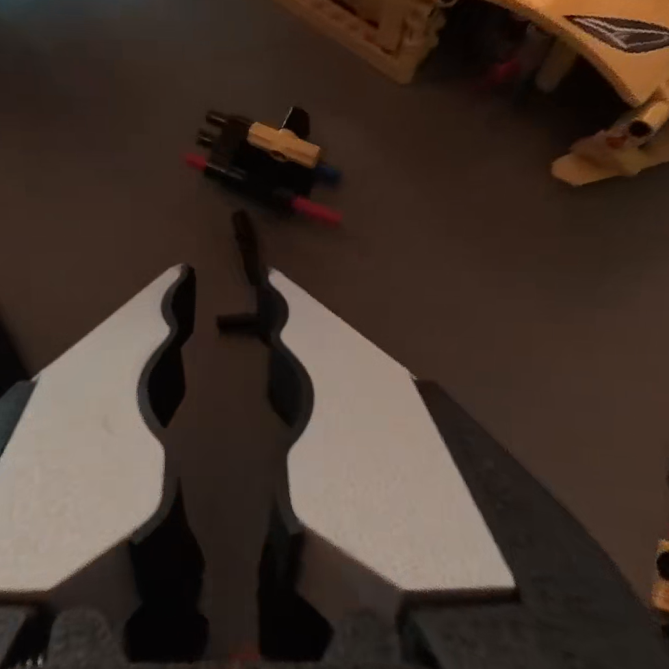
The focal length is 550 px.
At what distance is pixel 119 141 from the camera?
18.8cm

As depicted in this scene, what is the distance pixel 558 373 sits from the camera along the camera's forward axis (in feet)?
0.59

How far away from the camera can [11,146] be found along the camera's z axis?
0.18 metres

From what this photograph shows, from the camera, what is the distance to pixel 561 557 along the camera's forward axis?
0.241 feet

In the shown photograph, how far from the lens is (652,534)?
0.17 metres

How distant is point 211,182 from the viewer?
187 mm

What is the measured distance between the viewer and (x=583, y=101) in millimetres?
206

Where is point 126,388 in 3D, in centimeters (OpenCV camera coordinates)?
(-3.6, 0.9, 8.8)

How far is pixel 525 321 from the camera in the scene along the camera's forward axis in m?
0.18

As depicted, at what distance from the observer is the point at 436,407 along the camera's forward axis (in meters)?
0.09

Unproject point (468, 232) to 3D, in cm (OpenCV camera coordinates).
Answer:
(4.0, -3.3, 19.0)

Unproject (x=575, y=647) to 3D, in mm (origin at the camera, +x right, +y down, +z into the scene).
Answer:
(24, 33, 64)
